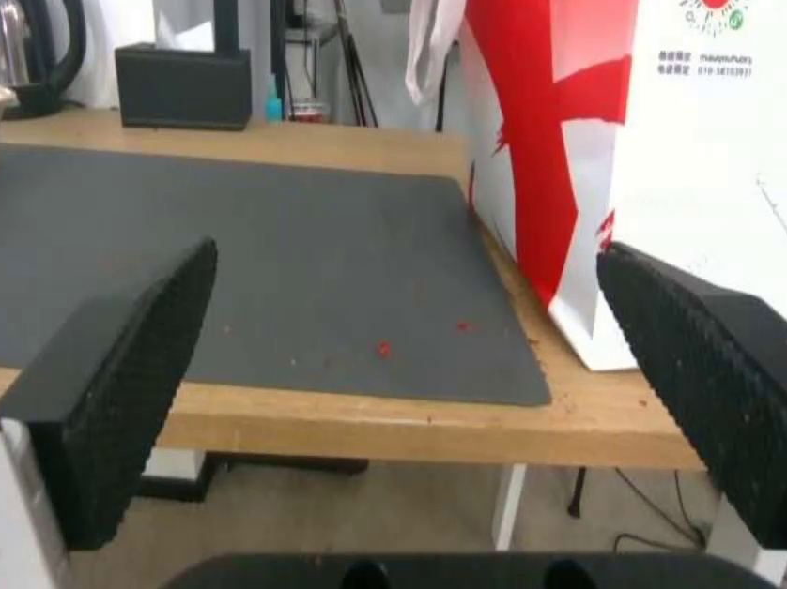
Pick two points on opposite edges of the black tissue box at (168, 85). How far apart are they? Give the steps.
Actual size: about 21.3 cm
Edge pixels: (117, 84), (250, 89)
Size in pixels = sqrt((250 - 117)^2 + (89 - 84)^2) = 133 px
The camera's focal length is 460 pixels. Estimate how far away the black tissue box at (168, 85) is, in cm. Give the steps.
Depth = focal length * actual size / size in pixels = 460 * 21.3 / 133 = 73.7 cm
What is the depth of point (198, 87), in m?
0.767
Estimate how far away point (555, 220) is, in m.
0.326
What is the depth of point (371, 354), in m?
0.320
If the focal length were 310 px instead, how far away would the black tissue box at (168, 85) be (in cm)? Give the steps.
Depth = focal length * actual size / size in pixels = 310 * 21.3 / 133 = 49.6 cm
